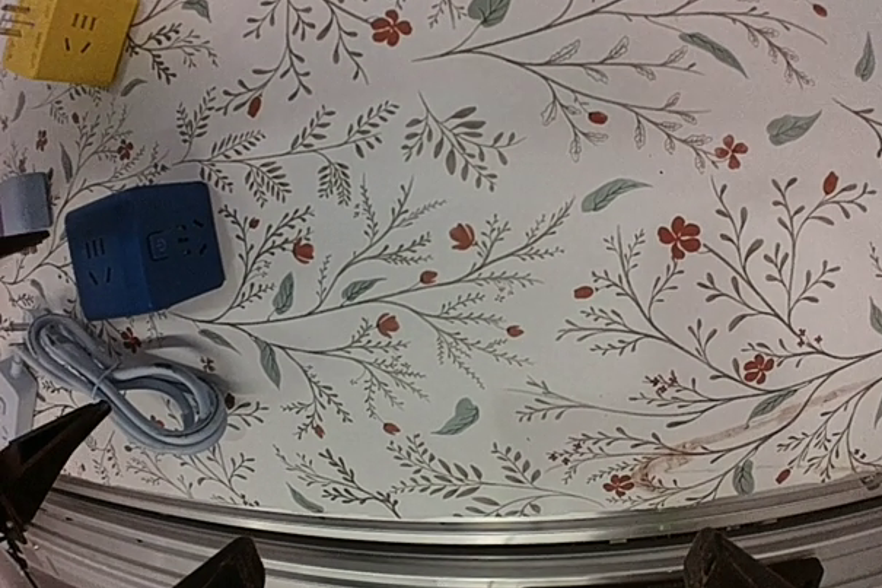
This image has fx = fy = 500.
**Question:** Does the left half of the photo contain less or more of the yellow socket cube at (73, 41) than the right half? Answer in JSON.
**Answer:** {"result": "more"}

**Question:** If you cropped rows off the bottom of the photo one at a time, which of the yellow socket cube at (73, 41) or the dark blue socket cube at (143, 248) would disappear first? Answer in JSON.
**Answer:** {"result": "the dark blue socket cube"}

**Question:** For someone facing the lens head-on, which arm, left or right, could reach the dark blue socket cube at (143, 248) without crossing their body? Answer in JSON.
**Answer:** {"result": "right"}

